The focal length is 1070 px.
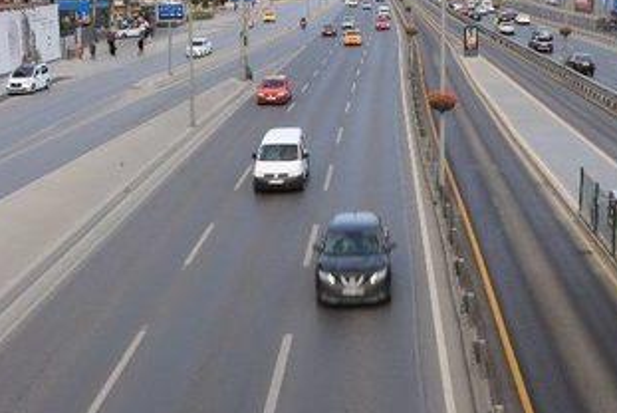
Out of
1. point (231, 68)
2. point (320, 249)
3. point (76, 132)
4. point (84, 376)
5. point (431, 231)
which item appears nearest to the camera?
point (84, 376)

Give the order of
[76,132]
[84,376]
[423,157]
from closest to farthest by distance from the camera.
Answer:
[84,376] < [423,157] < [76,132]

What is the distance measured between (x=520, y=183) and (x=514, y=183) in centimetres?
20

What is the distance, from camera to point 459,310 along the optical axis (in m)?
20.6

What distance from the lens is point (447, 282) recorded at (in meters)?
22.7

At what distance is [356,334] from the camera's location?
64.3ft

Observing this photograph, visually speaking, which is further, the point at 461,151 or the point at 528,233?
the point at 461,151

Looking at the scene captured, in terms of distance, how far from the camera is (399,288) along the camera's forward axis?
2238 cm

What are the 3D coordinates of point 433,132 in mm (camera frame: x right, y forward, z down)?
(4949, 42134, -2945)

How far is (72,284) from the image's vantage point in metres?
23.3

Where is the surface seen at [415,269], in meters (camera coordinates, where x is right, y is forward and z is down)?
(2.40, 23.81, 1.39)

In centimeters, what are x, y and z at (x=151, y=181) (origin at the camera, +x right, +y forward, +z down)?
(-502, 3506, -80)

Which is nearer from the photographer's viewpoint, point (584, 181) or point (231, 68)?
point (584, 181)

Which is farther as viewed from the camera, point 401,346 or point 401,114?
point 401,114

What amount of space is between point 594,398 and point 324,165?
70.8 feet

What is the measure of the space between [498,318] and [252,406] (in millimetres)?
6319

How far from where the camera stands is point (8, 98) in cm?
6186

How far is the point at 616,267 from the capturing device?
968 inches

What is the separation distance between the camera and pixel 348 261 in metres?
21.2

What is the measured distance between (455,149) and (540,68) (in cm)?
3446

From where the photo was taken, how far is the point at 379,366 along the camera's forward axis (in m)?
18.0

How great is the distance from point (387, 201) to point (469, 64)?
48.6 meters

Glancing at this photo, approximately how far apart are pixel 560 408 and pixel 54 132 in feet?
115
